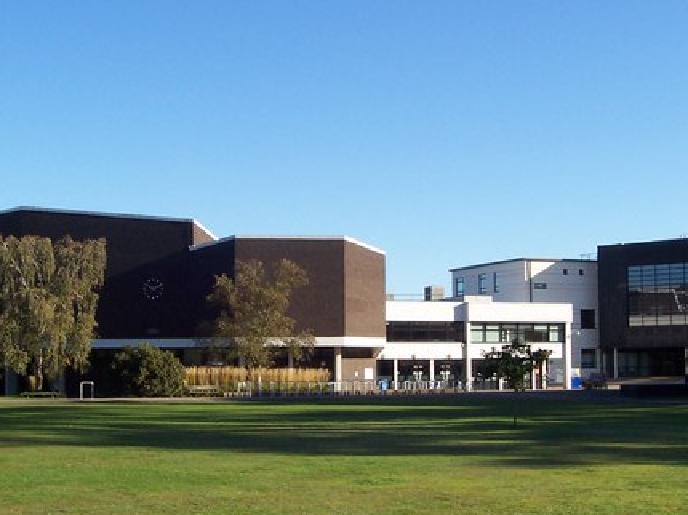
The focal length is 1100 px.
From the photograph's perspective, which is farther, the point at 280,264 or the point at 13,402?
the point at 280,264

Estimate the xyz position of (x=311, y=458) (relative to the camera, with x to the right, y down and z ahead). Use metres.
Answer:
(-0.66, 4.07, 22.04)

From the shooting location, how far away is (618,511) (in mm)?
13755

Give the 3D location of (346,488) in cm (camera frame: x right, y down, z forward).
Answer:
(4, 352, 1654)

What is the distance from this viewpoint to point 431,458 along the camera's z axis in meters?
21.9

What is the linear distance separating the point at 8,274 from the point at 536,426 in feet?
146

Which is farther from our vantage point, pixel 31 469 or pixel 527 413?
pixel 527 413

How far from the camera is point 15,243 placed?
227 ft

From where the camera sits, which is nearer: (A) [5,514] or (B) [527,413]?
(A) [5,514]

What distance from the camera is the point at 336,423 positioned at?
36254 mm

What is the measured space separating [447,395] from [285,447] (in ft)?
143

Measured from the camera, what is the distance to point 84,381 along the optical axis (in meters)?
73.8

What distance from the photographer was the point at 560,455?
2253cm

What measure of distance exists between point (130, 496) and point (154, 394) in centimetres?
5342

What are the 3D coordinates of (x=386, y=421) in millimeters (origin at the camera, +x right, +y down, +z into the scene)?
(1426, 5519, 36682)

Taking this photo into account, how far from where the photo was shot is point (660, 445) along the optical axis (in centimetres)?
2500

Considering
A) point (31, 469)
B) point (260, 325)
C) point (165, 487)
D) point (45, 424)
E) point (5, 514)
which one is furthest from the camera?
point (260, 325)

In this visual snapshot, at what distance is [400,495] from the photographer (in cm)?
1571

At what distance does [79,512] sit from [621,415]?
2957 cm

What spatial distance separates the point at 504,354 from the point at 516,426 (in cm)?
433

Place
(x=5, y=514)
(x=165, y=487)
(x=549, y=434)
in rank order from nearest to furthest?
(x=5, y=514)
(x=165, y=487)
(x=549, y=434)

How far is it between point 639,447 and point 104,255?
53663 mm

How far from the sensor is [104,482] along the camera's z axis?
1768 cm
